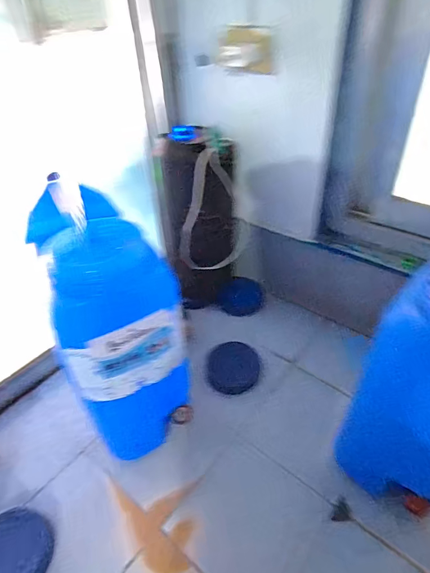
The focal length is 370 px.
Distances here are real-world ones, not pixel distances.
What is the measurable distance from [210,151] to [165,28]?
0.951ft

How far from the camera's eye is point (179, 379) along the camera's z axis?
63.7 cm

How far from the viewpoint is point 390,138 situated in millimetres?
683

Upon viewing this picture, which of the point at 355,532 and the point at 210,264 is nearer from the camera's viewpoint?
the point at 355,532

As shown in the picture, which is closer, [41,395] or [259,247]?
[41,395]

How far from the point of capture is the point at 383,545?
1.870 ft

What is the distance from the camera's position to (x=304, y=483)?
2.111 ft

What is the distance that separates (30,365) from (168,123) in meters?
0.646

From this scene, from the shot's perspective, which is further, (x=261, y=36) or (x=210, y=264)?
(x=210, y=264)

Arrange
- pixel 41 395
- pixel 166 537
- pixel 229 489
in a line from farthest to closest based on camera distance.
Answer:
pixel 41 395
pixel 229 489
pixel 166 537

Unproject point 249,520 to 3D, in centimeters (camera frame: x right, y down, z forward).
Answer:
(5.8, 39.4, 62.2)

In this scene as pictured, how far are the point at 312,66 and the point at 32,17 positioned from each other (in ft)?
1.554

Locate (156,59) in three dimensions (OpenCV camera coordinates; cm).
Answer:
(-12.2, -46.9, 76.7)

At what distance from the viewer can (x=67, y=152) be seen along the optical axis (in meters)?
0.761

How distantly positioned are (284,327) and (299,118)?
50.6 cm

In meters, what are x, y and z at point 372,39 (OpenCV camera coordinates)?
(0.263, -0.411, 0.617)

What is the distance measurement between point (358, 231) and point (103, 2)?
650 millimetres

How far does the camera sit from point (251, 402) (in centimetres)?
75.2

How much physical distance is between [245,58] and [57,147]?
0.411m

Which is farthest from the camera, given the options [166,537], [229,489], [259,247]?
[259,247]

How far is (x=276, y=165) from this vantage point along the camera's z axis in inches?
32.21

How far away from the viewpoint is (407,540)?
1.835 feet

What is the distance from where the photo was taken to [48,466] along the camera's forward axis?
684 mm
